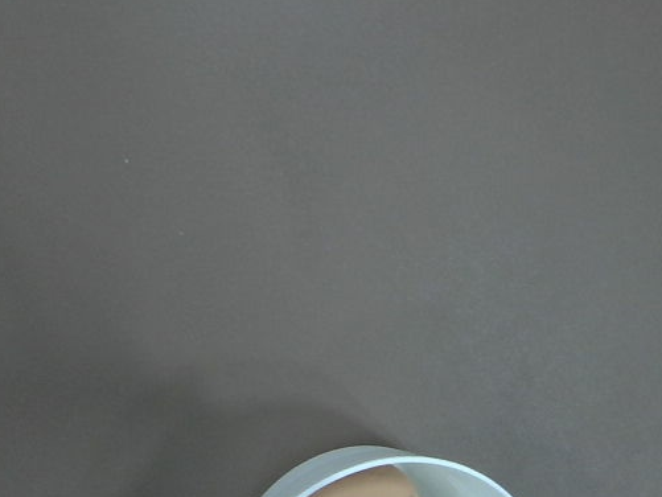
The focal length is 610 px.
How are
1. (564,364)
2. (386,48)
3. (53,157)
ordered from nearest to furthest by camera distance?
(53,157), (386,48), (564,364)

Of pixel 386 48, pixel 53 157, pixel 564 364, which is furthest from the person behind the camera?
pixel 564 364

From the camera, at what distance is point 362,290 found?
0.792ft

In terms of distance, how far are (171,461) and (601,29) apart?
0.250 metres

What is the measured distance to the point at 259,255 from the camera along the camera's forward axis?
230 mm

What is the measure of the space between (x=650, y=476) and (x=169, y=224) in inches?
9.41

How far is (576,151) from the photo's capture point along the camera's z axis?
0.871 ft

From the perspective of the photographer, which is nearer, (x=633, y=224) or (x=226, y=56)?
(x=226, y=56)

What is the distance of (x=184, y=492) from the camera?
225mm

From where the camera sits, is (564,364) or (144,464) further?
(564,364)

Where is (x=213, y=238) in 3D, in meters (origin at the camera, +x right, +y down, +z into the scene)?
(-0.043, -0.004, 0.225)

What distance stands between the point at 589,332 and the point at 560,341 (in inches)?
0.59

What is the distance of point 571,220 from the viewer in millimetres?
266

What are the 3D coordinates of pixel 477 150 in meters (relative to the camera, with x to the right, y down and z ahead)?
(0.060, -0.040, 0.253)

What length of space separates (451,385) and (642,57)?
0.168 meters

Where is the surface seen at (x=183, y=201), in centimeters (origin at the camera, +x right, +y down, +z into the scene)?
(-5.4, -1.7, 22.2)

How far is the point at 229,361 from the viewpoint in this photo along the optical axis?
228 mm

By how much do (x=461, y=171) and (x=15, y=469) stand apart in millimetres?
198

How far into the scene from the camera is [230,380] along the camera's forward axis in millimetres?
228

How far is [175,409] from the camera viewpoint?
223 millimetres

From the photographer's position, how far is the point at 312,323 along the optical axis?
0.236 metres

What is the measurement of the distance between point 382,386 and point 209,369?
6.8cm

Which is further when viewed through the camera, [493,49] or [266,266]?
[493,49]
